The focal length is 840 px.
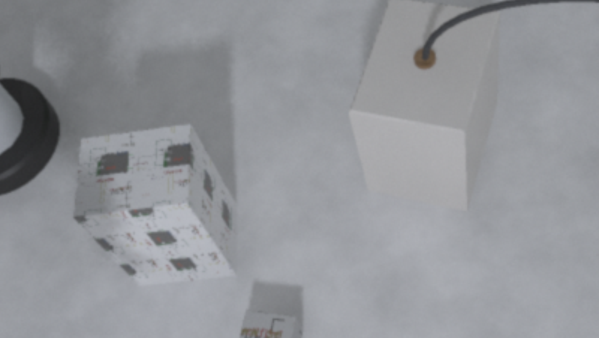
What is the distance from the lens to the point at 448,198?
79.4 centimetres

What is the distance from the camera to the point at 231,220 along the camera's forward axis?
827 mm

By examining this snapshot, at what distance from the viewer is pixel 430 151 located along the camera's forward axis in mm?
727

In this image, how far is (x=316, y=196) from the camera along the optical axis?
84.7 cm

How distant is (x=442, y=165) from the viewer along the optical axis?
741 millimetres

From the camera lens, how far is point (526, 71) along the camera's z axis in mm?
872

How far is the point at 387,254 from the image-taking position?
80.2cm

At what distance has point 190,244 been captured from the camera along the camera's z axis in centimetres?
75.4

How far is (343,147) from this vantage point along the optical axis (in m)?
0.869
